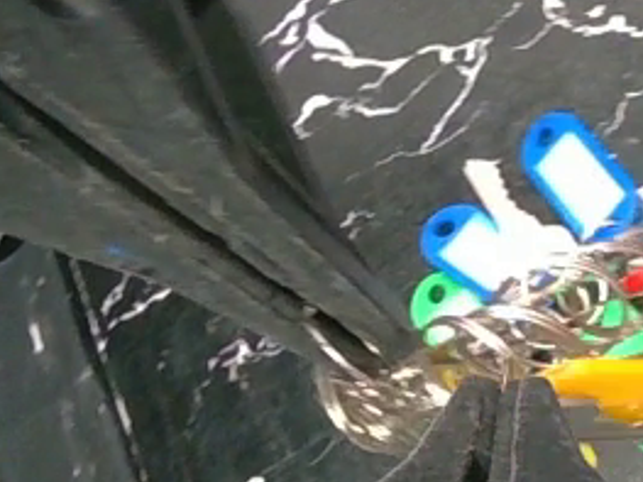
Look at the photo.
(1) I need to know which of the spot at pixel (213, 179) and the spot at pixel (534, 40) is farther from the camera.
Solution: The spot at pixel (534, 40).
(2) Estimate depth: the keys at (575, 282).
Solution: Approximately 166 mm.
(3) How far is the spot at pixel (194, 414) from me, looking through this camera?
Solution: Approximately 373 mm.
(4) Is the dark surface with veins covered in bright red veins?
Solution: No, the veins are white.
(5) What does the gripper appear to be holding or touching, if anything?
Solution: Shiny metal rings or keys.
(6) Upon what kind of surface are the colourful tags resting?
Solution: A dark, marble-patterned surface.
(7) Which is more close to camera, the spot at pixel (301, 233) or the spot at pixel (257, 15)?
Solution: The spot at pixel (301, 233).
